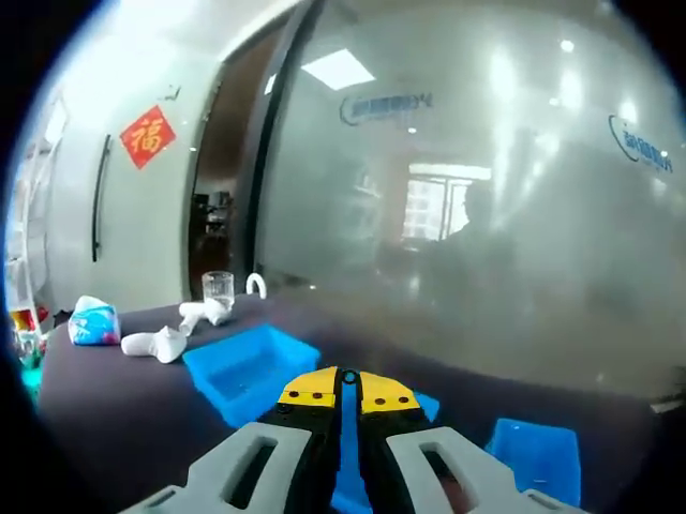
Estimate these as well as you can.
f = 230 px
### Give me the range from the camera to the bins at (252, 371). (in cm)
Looks like 29.5 centimeters.

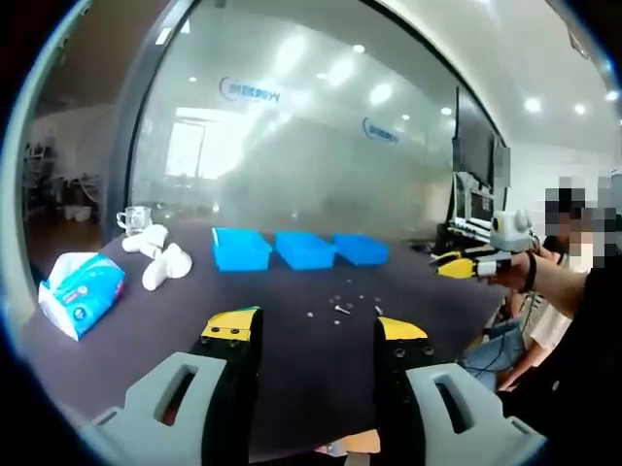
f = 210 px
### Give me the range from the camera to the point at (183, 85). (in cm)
Looks like 50.1 centimeters.

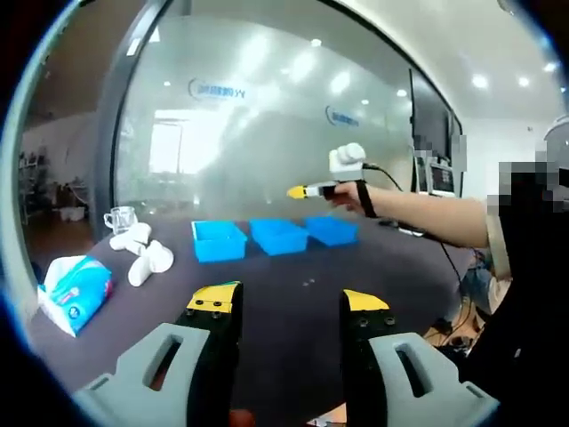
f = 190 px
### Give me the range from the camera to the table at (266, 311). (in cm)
Looks like 24.0 centimeters.

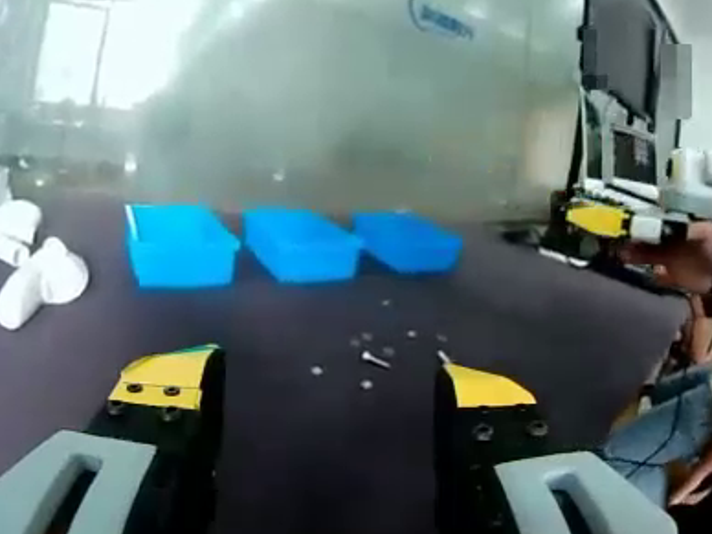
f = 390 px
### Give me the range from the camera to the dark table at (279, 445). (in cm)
Looks like 22.7 centimeters.

